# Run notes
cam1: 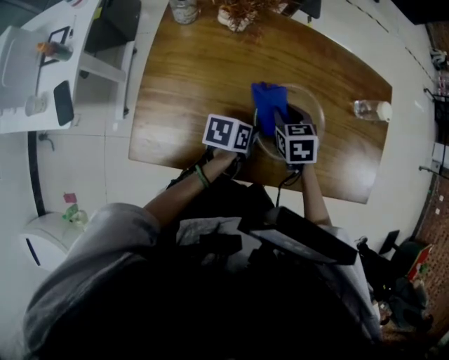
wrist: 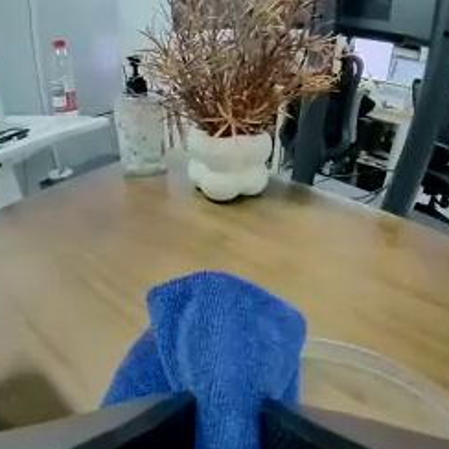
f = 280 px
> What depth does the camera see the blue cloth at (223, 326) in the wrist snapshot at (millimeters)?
~109mm
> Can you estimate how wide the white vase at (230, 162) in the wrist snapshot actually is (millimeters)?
~103mm
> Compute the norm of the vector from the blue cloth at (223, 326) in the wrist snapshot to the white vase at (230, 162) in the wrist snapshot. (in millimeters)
~250mm
